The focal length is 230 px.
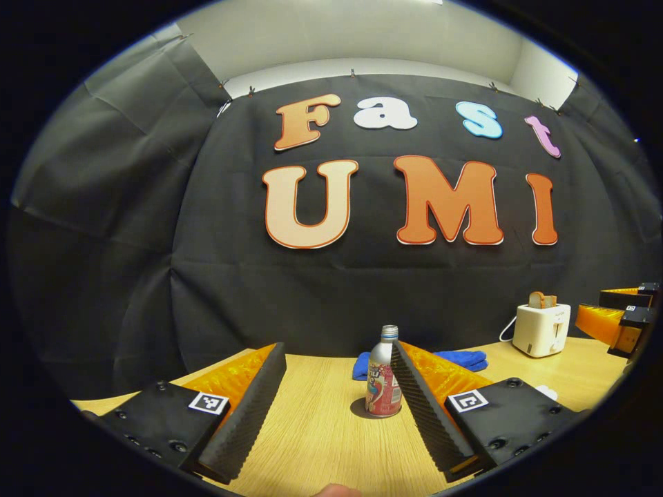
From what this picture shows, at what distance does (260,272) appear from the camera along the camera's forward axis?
672 millimetres

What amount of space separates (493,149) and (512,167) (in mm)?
110

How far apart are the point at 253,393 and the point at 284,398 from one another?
427 millimetres

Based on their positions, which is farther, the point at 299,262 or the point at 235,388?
the point at 299,262

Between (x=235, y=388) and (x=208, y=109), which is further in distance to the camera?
(x=208, y=109)

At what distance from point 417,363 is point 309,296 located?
564 mm

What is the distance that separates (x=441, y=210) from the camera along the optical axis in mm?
607

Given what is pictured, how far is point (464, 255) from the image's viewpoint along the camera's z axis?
589 millimetres

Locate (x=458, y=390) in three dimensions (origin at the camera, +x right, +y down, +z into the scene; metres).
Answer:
(0.058, 0.074, 0.069)

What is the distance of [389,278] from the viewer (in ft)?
2.014

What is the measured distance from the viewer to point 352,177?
683mm

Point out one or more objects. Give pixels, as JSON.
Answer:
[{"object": "water bottle", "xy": [384, 376]}]

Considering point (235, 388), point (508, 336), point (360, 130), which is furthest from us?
point (360, 130)

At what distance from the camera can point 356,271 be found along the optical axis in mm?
629

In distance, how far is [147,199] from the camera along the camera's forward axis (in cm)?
51.2

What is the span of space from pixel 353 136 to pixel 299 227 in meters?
0.447

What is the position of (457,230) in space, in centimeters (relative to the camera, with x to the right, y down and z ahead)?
(38.2, -6.2, 59.2)

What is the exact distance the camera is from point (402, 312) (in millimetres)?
604
